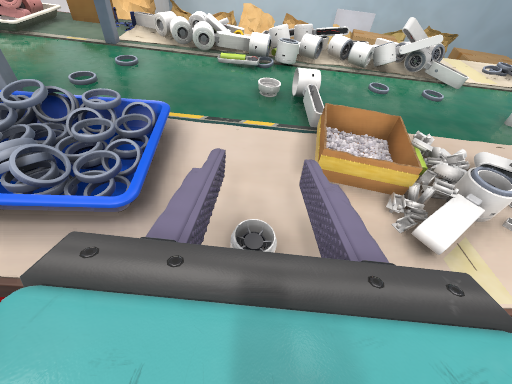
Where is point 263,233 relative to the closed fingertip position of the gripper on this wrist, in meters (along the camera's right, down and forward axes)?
(0.002, 0.064, 0.058)

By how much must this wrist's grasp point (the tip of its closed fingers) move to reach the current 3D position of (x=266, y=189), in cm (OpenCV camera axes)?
(0.8, 1.7, 13.0)

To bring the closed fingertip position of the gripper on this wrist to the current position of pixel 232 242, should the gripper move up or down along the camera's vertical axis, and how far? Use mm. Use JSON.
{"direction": "down", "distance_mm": 69}

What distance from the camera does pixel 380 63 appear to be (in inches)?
28.02

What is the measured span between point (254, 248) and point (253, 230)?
0.03m

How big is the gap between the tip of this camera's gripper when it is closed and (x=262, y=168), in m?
0.16

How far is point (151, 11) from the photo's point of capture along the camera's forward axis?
1788 mm

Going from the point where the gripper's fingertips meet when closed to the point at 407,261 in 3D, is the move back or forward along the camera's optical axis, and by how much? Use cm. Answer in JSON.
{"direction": "forward", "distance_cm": 7.3}

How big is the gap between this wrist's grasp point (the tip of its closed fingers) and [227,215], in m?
0.11

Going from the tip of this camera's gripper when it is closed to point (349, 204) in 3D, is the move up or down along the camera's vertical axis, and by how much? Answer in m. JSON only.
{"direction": "down", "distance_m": 0.027}

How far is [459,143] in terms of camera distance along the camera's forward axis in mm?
478

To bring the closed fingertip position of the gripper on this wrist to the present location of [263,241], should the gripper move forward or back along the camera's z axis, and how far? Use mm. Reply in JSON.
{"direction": "forward", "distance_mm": 45}

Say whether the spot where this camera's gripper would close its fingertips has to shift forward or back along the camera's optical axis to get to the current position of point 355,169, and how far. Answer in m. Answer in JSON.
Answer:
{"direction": "forward", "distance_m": 0.130}

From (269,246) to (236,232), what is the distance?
3.9 centimetres

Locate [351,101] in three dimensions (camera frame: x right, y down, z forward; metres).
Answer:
(0.220, -0.208, 0.578)

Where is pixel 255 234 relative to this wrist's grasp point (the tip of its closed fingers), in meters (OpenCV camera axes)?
(-0.007, 0.063, 0.047)

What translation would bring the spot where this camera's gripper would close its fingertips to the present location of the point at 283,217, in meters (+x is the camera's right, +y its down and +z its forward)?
(0.027, 0.051, 0.099)

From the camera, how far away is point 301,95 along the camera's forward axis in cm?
54.7

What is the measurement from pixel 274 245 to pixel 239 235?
0.130 ft

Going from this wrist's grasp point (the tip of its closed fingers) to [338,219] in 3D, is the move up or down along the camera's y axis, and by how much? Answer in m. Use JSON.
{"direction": "down", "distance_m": 0.033}
